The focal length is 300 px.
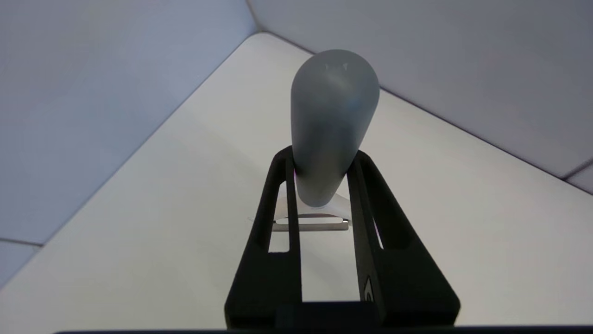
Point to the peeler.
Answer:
(331, 125)

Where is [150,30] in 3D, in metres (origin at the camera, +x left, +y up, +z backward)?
(0.160, 0.149, -0.315)

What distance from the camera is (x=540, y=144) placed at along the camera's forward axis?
0.25 meters

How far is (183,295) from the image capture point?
11.81 inches

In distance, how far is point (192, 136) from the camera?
0.38m

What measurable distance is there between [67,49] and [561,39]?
38.2 centimetres

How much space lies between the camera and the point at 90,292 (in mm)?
322

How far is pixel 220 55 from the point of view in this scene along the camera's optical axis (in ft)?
1.33

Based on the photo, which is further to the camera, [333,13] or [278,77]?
[278,77]

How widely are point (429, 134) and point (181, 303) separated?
308 mm

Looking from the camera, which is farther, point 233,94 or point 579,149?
point 233,94

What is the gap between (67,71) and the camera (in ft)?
0.92

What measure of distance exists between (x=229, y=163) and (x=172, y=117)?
118mm

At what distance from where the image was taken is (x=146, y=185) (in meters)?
0.36

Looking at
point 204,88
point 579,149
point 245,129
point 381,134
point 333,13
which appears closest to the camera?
point 579,149

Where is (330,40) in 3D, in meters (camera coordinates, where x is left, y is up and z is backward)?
(-0.034, 0.150, -0.342)

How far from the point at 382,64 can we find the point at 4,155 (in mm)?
381

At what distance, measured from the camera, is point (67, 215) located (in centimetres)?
36.2
